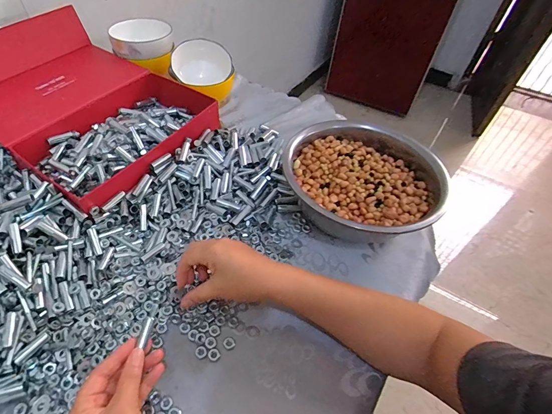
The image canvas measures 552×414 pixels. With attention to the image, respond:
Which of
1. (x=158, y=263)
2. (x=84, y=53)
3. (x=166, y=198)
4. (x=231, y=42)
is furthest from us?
(x=231, y=42)

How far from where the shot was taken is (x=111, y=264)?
0.425m

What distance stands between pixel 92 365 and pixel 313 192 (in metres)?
0.355

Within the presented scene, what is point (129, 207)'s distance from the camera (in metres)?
0.469

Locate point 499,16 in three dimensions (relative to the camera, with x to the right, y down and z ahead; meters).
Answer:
(1.171, -1.013, 1.905)

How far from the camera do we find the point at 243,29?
1.599 metres

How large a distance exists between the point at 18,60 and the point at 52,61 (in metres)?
0.059

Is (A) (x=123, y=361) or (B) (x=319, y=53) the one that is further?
(B) (x=319, y=53)

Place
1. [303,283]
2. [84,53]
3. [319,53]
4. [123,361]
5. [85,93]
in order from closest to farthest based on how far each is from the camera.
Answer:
[123,361] → [303,283] → [85,93] → [84,53] → [319,53]

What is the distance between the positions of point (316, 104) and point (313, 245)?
354mm

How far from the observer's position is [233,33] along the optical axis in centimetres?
154.3

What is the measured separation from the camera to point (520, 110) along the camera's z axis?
2.304 meters

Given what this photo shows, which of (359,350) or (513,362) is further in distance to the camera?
(359,350)

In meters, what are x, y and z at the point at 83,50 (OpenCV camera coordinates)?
(-0.405, -0.329, 0.656)

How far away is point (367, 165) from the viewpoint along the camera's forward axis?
1.744 ft

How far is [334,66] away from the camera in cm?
210.9

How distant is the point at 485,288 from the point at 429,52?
1.160 metres

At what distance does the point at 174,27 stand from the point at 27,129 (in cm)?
72.0

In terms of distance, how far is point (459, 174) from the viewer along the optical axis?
2147 mm

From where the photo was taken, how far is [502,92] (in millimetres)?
1670

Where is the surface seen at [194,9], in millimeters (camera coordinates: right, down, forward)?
(-274, -661, 1087)

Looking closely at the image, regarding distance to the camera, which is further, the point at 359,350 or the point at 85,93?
the point at 85,93

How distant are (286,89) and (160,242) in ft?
5.831
